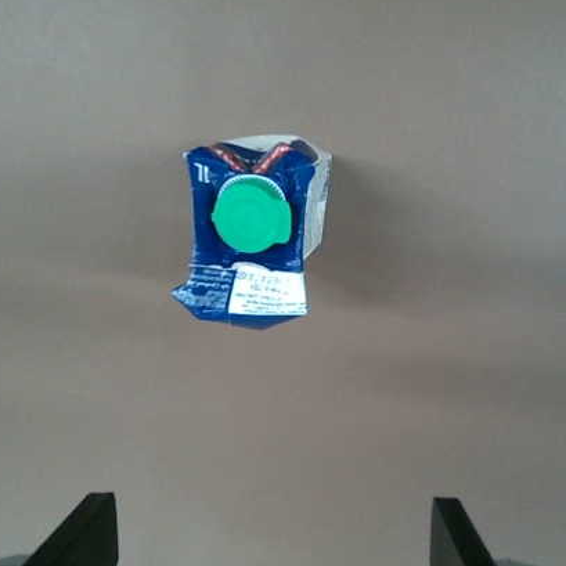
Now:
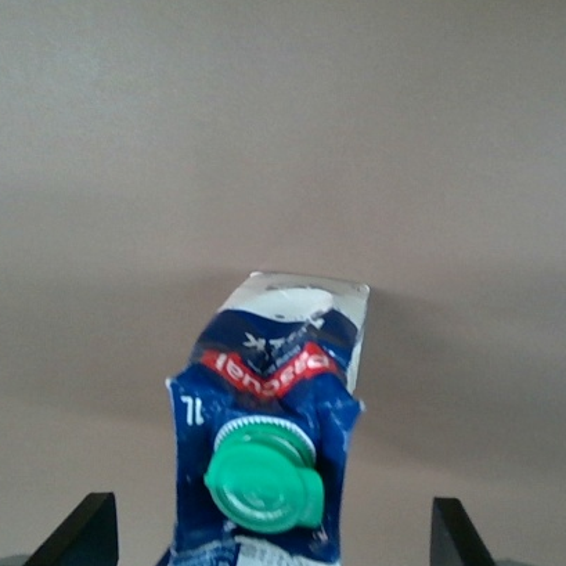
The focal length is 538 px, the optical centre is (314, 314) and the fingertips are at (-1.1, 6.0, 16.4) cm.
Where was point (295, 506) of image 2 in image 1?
[273, 226]
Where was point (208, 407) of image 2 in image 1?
[213, 173]
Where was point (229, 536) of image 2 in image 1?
[228, 265]
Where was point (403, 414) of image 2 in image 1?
[360, 262]
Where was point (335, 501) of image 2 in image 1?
[299, 229]
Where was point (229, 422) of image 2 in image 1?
[226, 181]
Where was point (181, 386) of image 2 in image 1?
[194, 156]
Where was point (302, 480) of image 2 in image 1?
[277, 208]
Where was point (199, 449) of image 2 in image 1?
[207, 201]
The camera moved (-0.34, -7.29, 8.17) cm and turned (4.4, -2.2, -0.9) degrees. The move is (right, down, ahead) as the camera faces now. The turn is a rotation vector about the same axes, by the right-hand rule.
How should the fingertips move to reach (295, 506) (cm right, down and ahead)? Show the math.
Same point in image 1: (273, 226)
Lens distortion: small
Without the rotation = (273, 226) rotated by (-4.4, 2.2, 0.9) degrees = (295, 268)
Disparity in y = 268 - 506 = -238 px
Pixels from centre = 268 - 314 = -46 px
Depth = (focal length * move down - pixels from centre * move ahead) / disparity = (538 * (-7.29) - (-46) * 8.17) / (-238) = (-3922.02 - (-375.82)) / (-238) = -3546.2 / (-238) = 14.9 cm
Right of the camera = (x - centre x) * depth / focal length = (295 - 314) * 14.9 / 538 = -0.5 cm
Down from the camera = (y - centre y) * depth / focal length = (506 - 314) * 14.9 / 538 = 5.3 cm
Offset = (right, down, depth) - fingertips = (-0.5, 5.3, 14.9) - (-1.1, 6.0, 16.4) = (0.6, -0.7, -1.5) cm
Would the fingertips close on that exact spot? yes
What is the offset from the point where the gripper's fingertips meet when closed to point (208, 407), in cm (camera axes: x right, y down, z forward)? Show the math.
Same point in image 1: (213, 173)
Lens distortion: small
Without the rotation = (213, 173) rotated by (-4.4, 2.2, 0.9) degrees = (238, 216)
Disparity in y = 216 - 407 = -191 px
Pixels from centre = 216 - 314 = -98 px
Depth = (focal length * move down - pixels from centre * move ahead) / disparity = (538 * (-7.29) - (-98) * 8.17) / (-191) = (-3922.02 - (-800.66)) / (-191) = -3121.36 / (-191) = 16.3 cm
Right of the camera = (x - centre x) * depth / focal length = (208 - 314) * 16.3 / 538 = -3.2 cm
Down from the camera = (y - centre y) * depth / focal length = (407 - 314) * 16.3 / 538 = 2.8 cm
Offset = (right, down, depth) - fingertips = (-3.2, 2.8, 16.3) - (-1.1, 6.0, 16.4) = (-2.1, -3.2, -0.1) cm
Would the fingertips close on that exact spot? no
